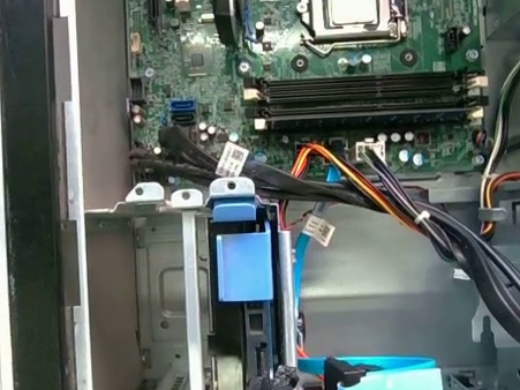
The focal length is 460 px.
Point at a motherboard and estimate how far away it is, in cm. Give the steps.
Pixel: (273, 45)
Endpoints: (129, 55), (481, 55)
Size in pixels = 481 - 129 = 352 px
Real size ≈ 24.3 cm
Depth = focal length × real size / size in pixels = 460 × 24.3 / 352 = 31.8 cm
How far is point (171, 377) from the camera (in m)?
0.31
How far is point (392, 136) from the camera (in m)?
0.30
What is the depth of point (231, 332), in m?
0.18
